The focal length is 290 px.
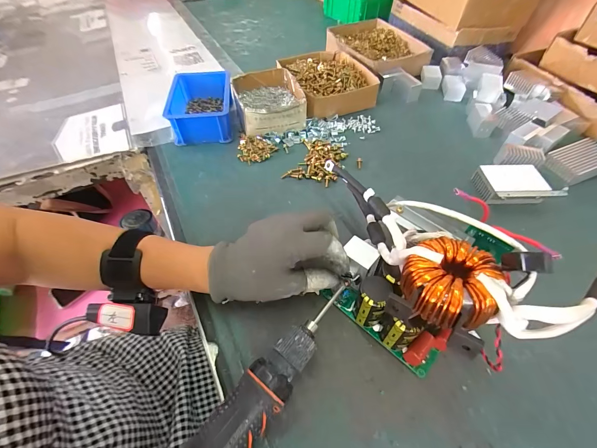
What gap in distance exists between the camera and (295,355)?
0.779ft

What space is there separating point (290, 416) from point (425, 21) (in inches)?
32.47

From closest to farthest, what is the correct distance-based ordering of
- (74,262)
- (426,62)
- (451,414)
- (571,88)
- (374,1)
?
(451,414) → (74,262) → (571,88) → (426,62) → (374,1)

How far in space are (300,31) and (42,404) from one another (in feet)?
2.920

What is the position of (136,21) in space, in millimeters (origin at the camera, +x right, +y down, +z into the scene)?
(-530, -659, 942)

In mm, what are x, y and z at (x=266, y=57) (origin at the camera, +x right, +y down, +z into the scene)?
(-81, -410, 713)

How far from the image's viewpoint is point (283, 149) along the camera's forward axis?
46.3 centimetres

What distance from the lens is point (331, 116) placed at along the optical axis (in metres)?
0.509

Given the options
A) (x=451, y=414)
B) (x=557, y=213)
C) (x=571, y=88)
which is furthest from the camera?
(x=571, y=88)

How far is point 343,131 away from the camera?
496 mm

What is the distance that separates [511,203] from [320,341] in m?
0.327

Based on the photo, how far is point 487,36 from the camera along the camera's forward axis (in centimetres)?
61.9

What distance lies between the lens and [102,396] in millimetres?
337

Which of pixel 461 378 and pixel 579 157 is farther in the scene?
pixel 579 157

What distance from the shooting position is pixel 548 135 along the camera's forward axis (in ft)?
1.447

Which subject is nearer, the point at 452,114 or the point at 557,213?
the point at 557,213

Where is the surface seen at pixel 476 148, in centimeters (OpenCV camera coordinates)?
(29.0, -12.3, 47.0)

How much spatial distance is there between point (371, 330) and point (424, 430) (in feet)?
0.279

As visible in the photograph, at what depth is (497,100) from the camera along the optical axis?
0.493 meters

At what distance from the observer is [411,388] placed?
0.835ft

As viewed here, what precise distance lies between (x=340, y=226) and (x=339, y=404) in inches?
7.64

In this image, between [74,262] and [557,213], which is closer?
[74,262]

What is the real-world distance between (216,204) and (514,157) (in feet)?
1.414
